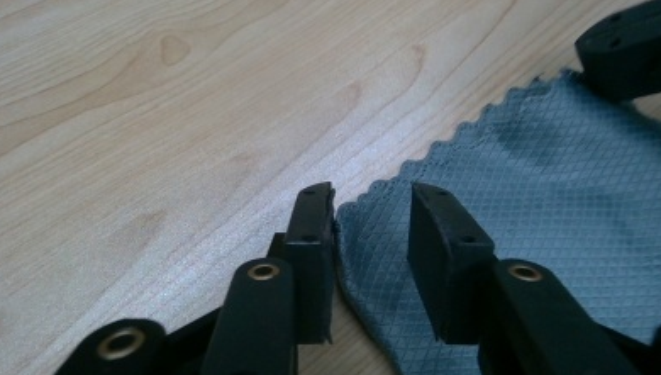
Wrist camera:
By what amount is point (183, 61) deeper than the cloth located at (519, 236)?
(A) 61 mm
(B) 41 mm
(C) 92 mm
B
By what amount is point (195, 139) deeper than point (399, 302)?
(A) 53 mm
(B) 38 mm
B
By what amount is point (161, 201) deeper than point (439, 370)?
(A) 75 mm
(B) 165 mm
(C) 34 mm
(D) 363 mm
C
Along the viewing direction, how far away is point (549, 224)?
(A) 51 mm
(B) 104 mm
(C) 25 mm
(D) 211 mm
B
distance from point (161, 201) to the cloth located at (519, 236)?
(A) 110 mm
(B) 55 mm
A
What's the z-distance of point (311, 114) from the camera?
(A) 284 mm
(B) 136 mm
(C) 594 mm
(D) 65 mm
B
